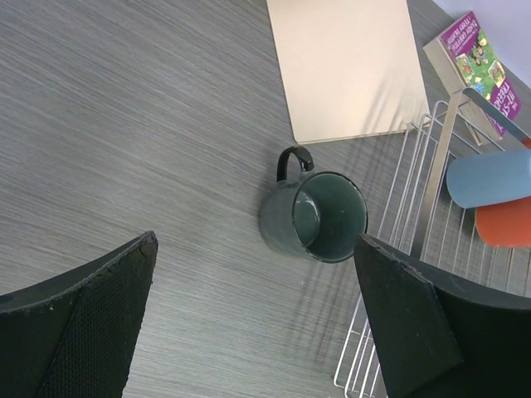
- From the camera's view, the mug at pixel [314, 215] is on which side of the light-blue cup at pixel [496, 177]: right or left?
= left
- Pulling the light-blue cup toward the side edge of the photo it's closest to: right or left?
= right
